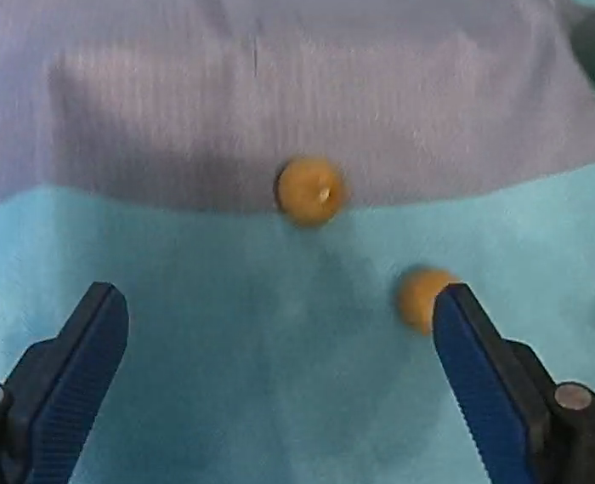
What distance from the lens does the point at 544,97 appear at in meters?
0.25

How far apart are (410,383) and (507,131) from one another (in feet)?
0.44

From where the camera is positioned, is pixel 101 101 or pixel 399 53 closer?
pixel 101 101

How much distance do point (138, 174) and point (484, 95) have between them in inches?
6.76

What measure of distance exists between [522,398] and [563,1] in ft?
1.22

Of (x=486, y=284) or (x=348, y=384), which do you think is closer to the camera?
(x=348, y=384)

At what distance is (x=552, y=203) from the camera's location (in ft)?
0.76

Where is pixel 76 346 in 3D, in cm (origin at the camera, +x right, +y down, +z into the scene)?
(-4.0, 2.0, 9.0)

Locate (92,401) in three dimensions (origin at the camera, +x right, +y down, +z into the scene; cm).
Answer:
(-3.9, 3.2, 9.3)

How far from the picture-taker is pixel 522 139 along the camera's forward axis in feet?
0.79

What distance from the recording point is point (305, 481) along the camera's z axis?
16.6 centimetres

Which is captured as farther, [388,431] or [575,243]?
[575,243]

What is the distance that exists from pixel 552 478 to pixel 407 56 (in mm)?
209

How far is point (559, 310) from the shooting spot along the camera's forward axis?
0.21m

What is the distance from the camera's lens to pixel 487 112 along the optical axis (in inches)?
9.61

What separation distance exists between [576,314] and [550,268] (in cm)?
2.5

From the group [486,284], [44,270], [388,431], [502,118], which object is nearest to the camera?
[44,270]

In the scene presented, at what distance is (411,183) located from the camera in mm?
228

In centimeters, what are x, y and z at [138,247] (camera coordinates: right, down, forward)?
(-5.5, 0.3, 17.6)

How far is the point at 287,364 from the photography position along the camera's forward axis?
0.18 meters

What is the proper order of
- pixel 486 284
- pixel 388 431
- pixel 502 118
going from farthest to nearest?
pixel 502 118, pixel 486 284, pixel 388 431

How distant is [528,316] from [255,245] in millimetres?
121

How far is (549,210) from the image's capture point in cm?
23.0
